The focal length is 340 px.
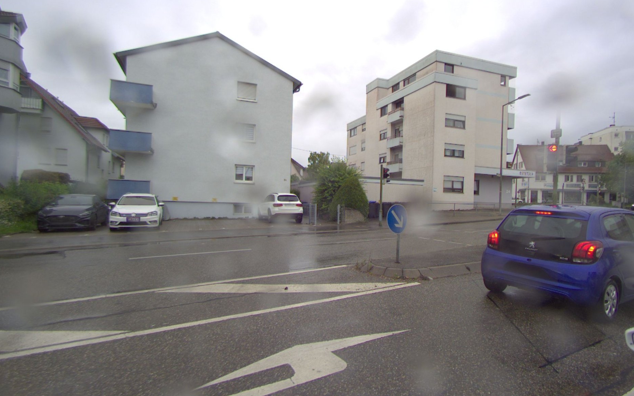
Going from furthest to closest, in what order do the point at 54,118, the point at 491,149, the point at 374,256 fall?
the point at 491,149 → the point at 54,118 → the point at 374,256

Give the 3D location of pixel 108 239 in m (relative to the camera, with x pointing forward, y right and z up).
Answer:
(10.49, -6.51, -1.26)

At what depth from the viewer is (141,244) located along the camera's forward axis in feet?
42.1

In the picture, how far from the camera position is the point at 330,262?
65.4 feet

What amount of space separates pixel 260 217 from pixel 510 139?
3109 centimetres

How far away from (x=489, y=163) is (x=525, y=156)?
45369 mm

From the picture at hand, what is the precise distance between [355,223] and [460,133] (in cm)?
2022

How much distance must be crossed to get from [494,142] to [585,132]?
198 ft

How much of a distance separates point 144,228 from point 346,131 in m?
44.0

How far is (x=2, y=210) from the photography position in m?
12.5

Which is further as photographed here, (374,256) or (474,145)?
(474,145)

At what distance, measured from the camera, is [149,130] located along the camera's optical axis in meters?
20.1

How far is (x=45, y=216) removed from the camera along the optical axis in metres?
12.1

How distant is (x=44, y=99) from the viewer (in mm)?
30975

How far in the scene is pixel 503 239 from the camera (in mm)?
5084

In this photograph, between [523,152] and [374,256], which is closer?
[374,256]

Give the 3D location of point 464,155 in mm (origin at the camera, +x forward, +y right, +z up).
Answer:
(33118, 14543, 4068)

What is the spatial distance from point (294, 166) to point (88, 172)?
38.4 m

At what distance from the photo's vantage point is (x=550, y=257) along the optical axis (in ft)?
14.8

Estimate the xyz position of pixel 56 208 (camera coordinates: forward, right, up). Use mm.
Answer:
(12265, -9518, -362)

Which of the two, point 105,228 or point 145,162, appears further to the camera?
point 145,162

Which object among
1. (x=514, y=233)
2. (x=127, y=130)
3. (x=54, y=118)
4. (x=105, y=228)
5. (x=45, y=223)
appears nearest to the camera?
(x=514, y=233)

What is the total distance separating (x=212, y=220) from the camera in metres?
18.8
